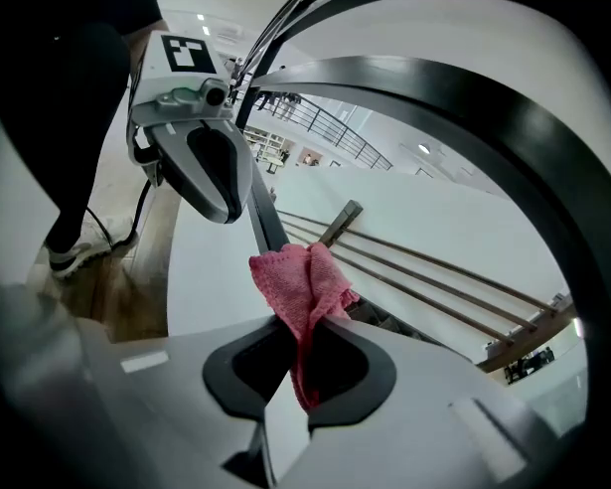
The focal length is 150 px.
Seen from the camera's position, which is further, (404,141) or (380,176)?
(404,141)

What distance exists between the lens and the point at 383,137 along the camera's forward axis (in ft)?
15.54

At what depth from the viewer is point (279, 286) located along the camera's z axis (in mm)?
97

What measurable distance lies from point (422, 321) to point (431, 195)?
103.5 cm

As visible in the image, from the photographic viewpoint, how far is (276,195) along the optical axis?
10.417ft

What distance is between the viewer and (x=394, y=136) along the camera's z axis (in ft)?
15.61

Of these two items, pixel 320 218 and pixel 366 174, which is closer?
pixel 366 174

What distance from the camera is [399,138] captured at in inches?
191.54

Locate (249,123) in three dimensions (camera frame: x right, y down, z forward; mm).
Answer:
(-1344, -2908, 2887)

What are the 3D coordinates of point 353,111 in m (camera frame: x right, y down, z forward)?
(1.769, -4.927, 4.299)

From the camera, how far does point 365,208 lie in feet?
4.89

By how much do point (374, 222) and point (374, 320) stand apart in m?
0.92

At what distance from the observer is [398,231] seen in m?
1.20

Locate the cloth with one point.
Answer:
(299, 278)

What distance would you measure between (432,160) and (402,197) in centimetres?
553.9

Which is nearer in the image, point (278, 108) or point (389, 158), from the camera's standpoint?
point (278, 108)

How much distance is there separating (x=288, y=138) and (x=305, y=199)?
101.52 inches

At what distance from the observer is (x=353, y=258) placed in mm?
1574

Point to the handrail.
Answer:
[466, 103]
